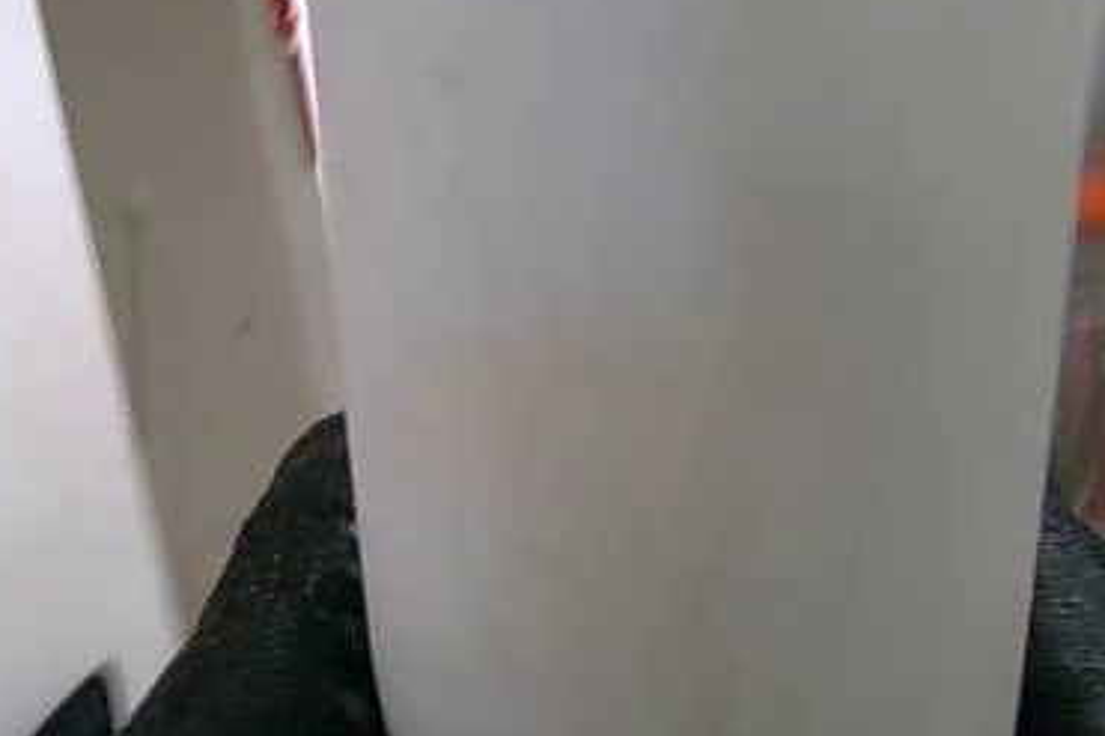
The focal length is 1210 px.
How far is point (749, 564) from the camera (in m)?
0.05
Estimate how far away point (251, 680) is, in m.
0.06
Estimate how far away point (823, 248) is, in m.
0.05
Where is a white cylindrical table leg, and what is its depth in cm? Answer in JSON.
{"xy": [698, 356], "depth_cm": 5.3}
